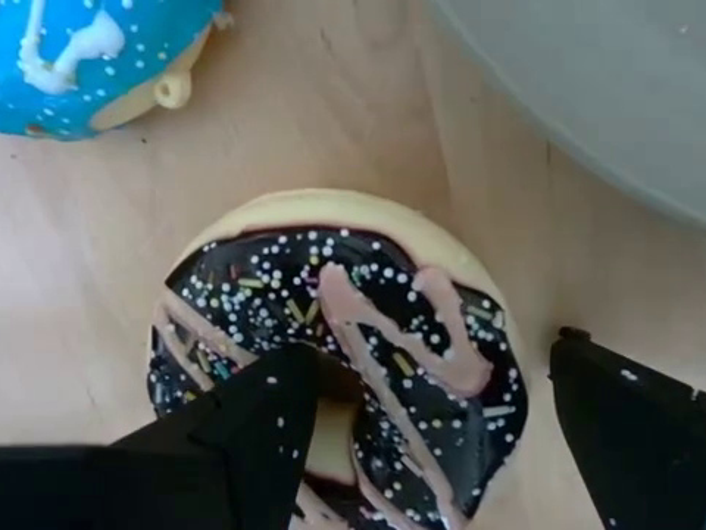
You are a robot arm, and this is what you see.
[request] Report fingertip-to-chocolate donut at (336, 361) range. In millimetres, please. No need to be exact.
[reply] 28
